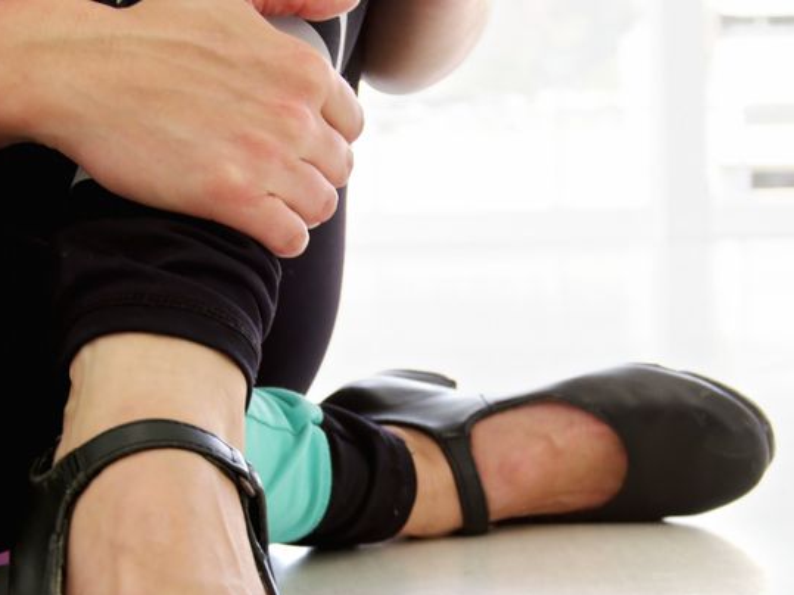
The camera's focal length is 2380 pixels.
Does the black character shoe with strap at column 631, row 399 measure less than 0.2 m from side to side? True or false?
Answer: True.
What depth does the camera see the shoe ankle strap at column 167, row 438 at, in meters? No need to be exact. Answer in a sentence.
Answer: The shoe ankle strap at column 167, row 438 lies at roughly 0.91 m from the camera.
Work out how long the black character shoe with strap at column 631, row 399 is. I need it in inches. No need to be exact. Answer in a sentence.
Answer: Along its longest axis, the black character shoe with strap at column 631, row 399 measures 9 in.
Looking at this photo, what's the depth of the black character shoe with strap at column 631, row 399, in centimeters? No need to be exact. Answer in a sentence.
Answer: From where the picture was taken, the black character shoe with strap at column 631, row 399 is about 125 cm away.
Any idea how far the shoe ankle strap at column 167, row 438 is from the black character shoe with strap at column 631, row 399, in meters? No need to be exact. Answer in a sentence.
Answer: A string stretched from the shoe ankle strap at column 167, row 438 to the black character shoe with strap at column 631, row 399 would measure 0.40 m.
